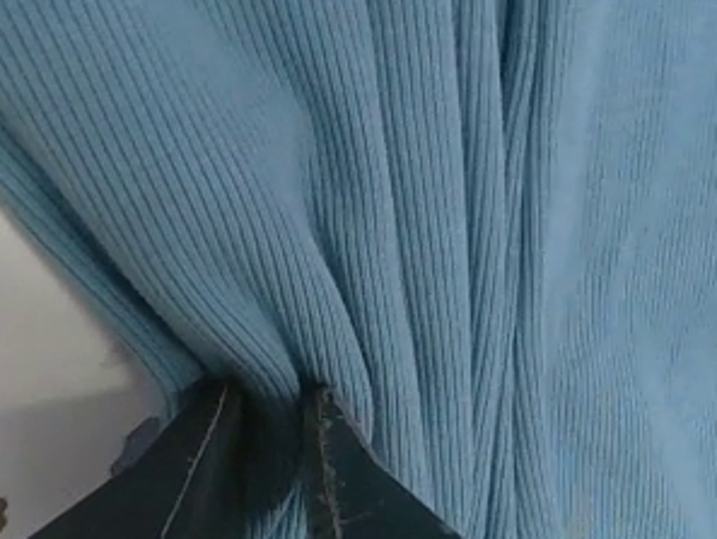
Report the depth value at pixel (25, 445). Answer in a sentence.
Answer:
Its depth is about 5.3 inches.
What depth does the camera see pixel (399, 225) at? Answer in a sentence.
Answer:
It's about 6.0 inches away.
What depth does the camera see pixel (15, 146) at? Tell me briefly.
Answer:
Estimated at 4.7 inches.
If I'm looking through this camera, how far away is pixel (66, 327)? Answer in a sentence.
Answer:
I'd estimate 5.2 inches.
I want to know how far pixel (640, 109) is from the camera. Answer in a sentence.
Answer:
It's roughly 7.0 inches from the lens.
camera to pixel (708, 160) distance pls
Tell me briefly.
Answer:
Around 7.5 inches.
